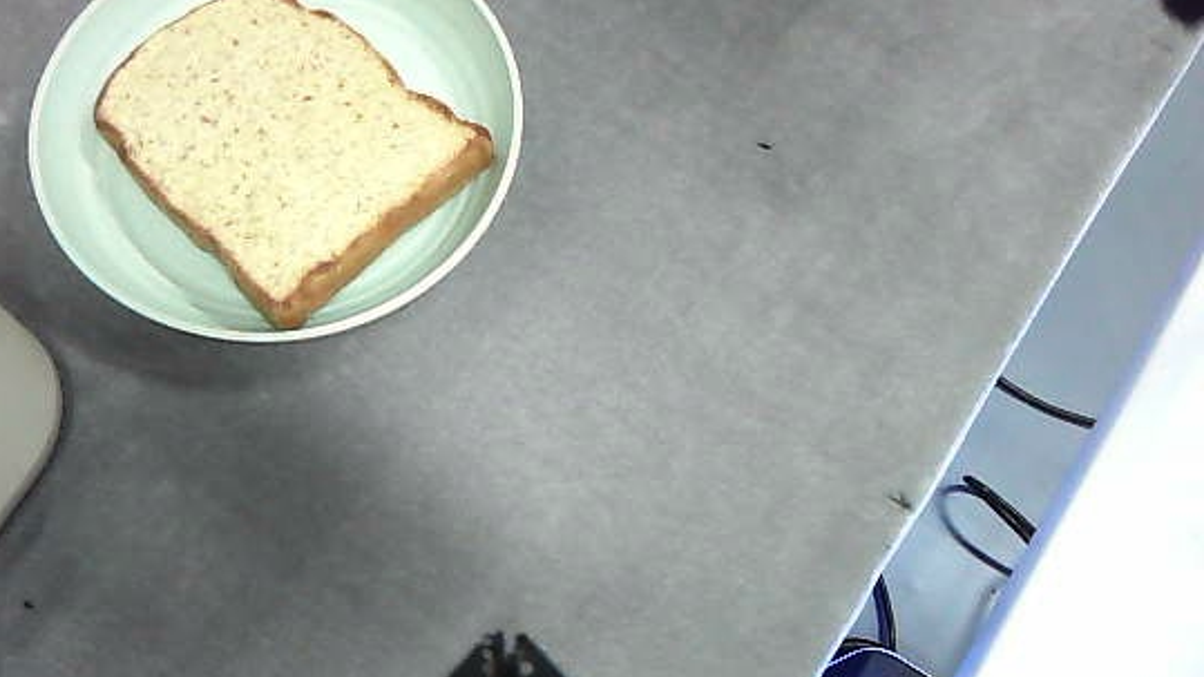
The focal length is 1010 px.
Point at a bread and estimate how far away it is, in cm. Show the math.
Location: (258, 117)
Edges: (184, 227), (372, 49)
Size in the image = √((372 - 184)² + (227 - 49)²) = 259 px
Real size ≈ 10.8 cm
Distance = focal length · real size / size in the image = 1010 · 10.8 / 259 = 42.1 cm
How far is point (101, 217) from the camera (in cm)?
40.7
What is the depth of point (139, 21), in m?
0.425
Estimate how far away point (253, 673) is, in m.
0.370
